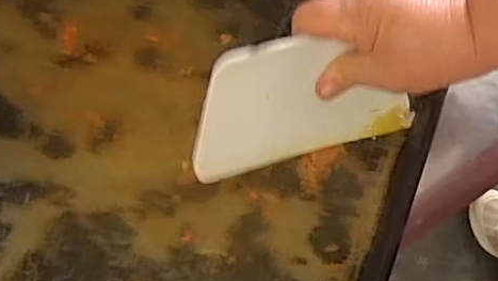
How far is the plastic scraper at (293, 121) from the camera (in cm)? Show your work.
Edge pixels: (192, 157), (408, 97)
Actual size: about 14.2 cm
Size in pixels = sqrt((408 - 192)^2 + (157 - 97)^2) = 224 px
Focal length: about 620 px
Distance from the camera = focal length * actual size / size in pixels = 620 * 14.2 / 224 = 39.3 cm
